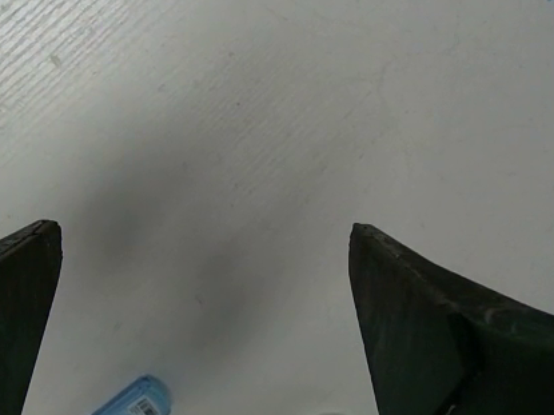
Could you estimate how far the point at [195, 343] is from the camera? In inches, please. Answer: 12 in from the camera.
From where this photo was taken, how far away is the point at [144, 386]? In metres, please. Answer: 0.30 m from the camera.
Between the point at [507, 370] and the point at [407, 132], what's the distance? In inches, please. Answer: Estimated: 10 in.
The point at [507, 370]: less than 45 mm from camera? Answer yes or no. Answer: no
